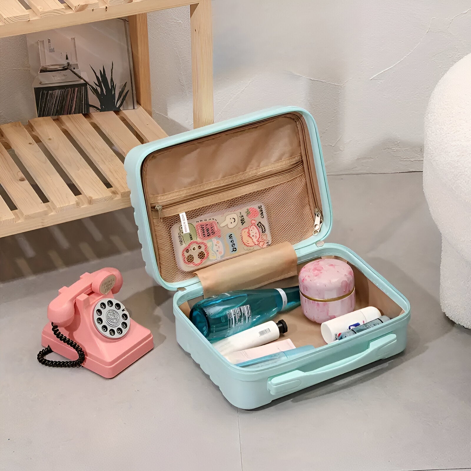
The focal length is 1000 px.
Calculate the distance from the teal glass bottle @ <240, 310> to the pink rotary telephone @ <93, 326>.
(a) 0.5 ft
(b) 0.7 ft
(b) 0.7 ft
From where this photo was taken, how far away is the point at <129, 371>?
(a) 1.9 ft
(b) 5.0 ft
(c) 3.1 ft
(b) 5.0 ft
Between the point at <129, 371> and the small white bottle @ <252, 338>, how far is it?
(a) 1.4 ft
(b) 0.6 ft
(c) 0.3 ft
(b) 0.6 ft
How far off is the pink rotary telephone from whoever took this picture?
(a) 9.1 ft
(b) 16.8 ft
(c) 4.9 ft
(c) 4.9 ft
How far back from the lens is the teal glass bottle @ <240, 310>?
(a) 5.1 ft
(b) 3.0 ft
(a) 5.1 ft
